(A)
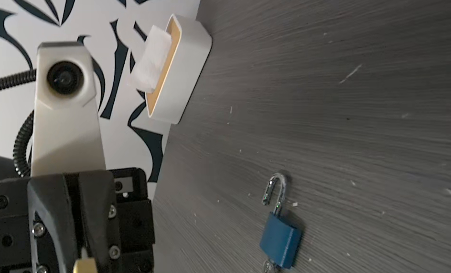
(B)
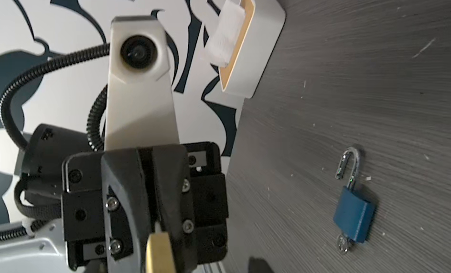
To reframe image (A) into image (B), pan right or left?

left

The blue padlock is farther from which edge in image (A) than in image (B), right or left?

right

